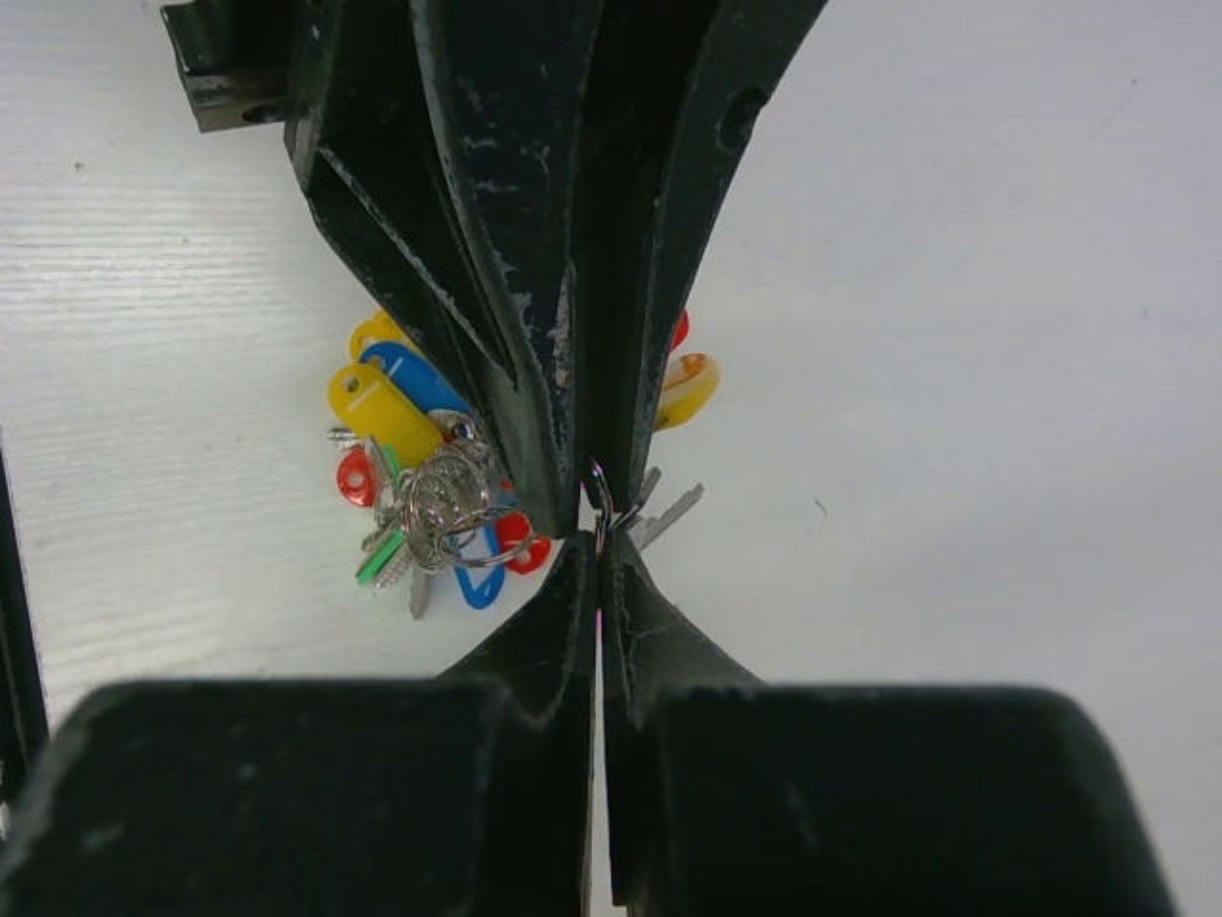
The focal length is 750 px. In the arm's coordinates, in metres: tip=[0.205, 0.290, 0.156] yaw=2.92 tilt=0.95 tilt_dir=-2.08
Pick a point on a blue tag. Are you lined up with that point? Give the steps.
Blue tag: pixel (405, 367)
Where the gripper would land, going straight down: (463, 509)
Offset right in the picture ≈ -0.024 m
Offset up in the picture ≈ 0.051 m
Picture right, in the arm's axes = (cos(yaw), sin(yaw)) = (cos(2.92), sin(2.92)) = (-0.976, 0.220)
Picture up, in the arm's axes = (-sin(yaw), cos(yaw)) = (-0.220, -0.976)
Move = offset right * picture right + offset up * picture up = -0.024 * (-0.976, 0.220) + 0.051 * (-0.220, -0.976) = (0.012, -0.055) m
Goal = tip + move = (0.205, 0.290) + (0.012, -0.055) = (0.217, 0.235) m
Distance to move = sqrt(0.012^2 + (-0.055)^2) = 0.056 m
Lined up (within 0.02 m)? 0.056 >= 0.02, so no
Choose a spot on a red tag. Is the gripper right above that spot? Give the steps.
Red tag: pixel (527, 558)
Where the gripper would land, going straight down: (463, 509)
Offset right in the picture ≈ 0.021 m
Offset up in the picture ≈ -0.018 m
Picture right, in the arm's axes = (cos(yaw), sin(yaw)) = (cos(2.92), sin(2.92)) = (-0.976, 0.220)
Picture up, in the arm's axes = (-sin(yaw), cos(yaw)) = (-0.220, -0.976)
Move = offset right * picture right + offset up * picture up = 0.021 * (-0.976, 0.220) + (-0.018) * (-0.220, -0.976) = (-0.017, 0.022) m
Goal = tip + move = (0.205, 0.290) + (-0.017, 0.022) = (0.188, 0.312) m
Distance to move = sqrt((-0.017)^2 + 0.022^2) = 0.028 m
Lined up (within 0.02 m)? 0.028 >= 0.02, so no
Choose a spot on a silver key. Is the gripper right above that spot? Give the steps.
Silver key: pixel (659, 526)
Where the gripper would land, going straight down: (463, 509)
Offset right in the picture ≈ 0.078 m
Offset up in the picture ≈ -0.008 m
Picture right, in the arm's axes = (cos(yaw), sin(yaw)) = (cos(2.92), sin(2.92)) = (-0.976, 0.220)
Picture up, in the arm's axes = (-sin(yaw), cos(yaw)) = (-0.220, -0.976)
Move = offset right * picture right + offset up * picture up = 0.078 * (-0.976, 0.220) + (-0.008) * (-0.220, -0.976) = (-0.074, 0.025) m
Goal = tip + move = (0.205, 0.290) + (-0.074, 0.025) = (0.131, 0.315) m
Distance to move = sqrt((-0.074)^2 + 0.025^2) = 0.078 m
Lined up (within 0.02 m)? 0.078 >= 0.02, so no
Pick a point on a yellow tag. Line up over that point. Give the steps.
Yellow tag: pixel (363, 396)
Where the gripper would land, going straight down: (463, 509)
Offset right in the picture ≈ -0.038 m
Offset up in the picture ≈ 0.041 m
Picture right, in the arm's axes = (cos(yaw), sin(yaw)) = (cos(2.92), sin(2.92)) = (-0.976, 0.220)
Picture up, in the arm's axes = (-sin(yaw), cos(yaw)) = (-0.220, -0.976)
Move = offset right * picture right + offset up * picture up = -0.038 * (-0.976, 0.220) + 0.041 * (-0.220, -0.976) = (0.028, -0.048) m
Goal = tip + move = (0.205, 0.290) + (0.028, -0.048) = (0.233, 0.242) m
Distance to move = sqrt(0.028^2 + (-0.048)^2) = 0.056 m
Already lined up (within 0.02 m)? 0.056 >= 0.02, so no
